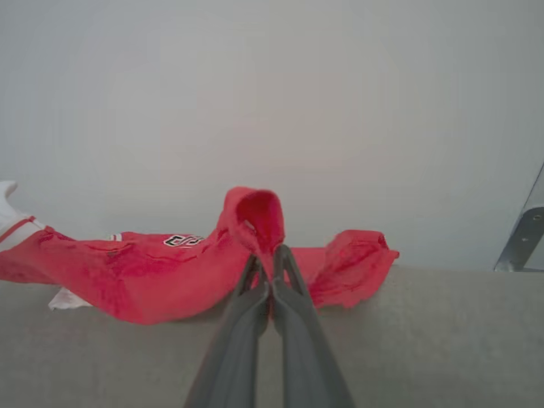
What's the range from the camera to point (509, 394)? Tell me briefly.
Roughly 7.4 inches from the viewpoint.
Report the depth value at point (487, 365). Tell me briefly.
Approximately 8.1 inches.
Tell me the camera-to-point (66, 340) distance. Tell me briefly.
Approximately 11.5 inches.
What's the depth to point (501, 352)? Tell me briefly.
It's 8.3 inches away.
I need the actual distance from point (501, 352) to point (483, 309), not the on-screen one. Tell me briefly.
I get 1.6 inches.
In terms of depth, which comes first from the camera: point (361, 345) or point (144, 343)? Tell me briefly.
I'd say point (361, 345).
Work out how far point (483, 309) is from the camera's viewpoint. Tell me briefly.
It's 9.6 inches away.
